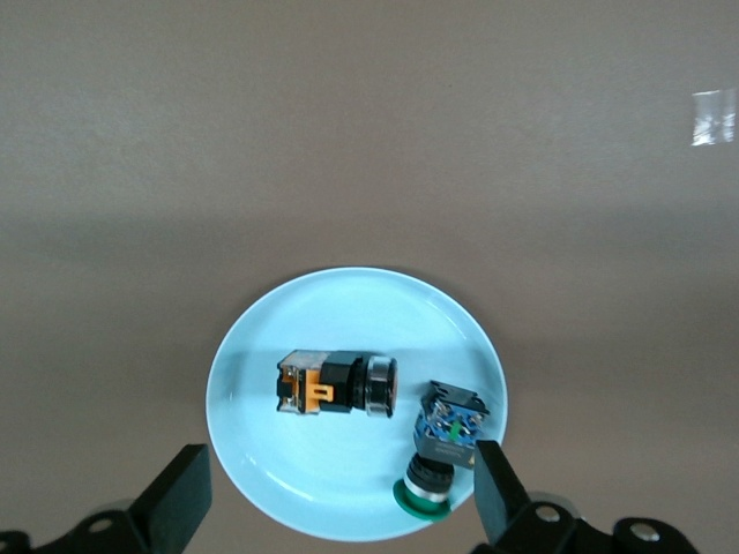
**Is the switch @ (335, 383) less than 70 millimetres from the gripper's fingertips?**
nope

